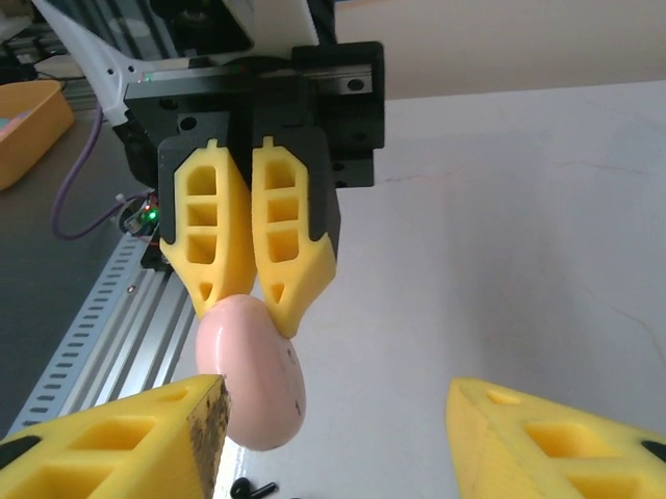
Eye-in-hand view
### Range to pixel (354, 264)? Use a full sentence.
The estimated depth of pixel (354, 264) from the camera is 42.9 centimetres.

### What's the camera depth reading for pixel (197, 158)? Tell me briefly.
By my estimate, pixel (197, 158) is 14.3 centimetres from the camera.

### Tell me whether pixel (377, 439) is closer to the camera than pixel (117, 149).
Yes.

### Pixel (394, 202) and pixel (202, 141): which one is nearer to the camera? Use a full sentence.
Weighing pixel (394, 202) against pixel (202, 141) for camera distance, the nearer is pixel (202, 141).

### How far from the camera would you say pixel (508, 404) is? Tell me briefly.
Measured from the camera, pixel (508, 404) is 7.5 centimetres away.

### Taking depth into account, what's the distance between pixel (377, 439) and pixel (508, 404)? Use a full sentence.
Pixel (508, 404) lies at a distance from pixel (377, 439) of about 26.3 centimetres.

